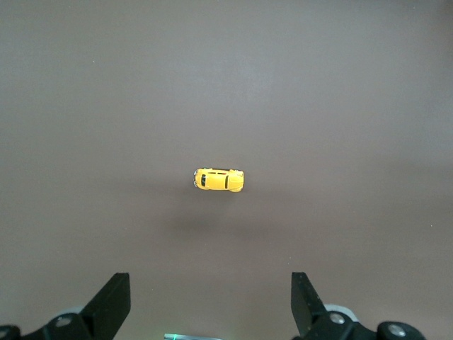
**How wide is the yellow beetle car at (208,178) where the fingers would close on it (cm)?**
about 4.3 centimetres

**Depth of the yellow beetle car at (208,178) from the viewer (cm)?**
about 58.6 centimetres

**Can u tell how long the yellow beetle car at (208,178) is
Use cm.**
about 10.8 centimetres

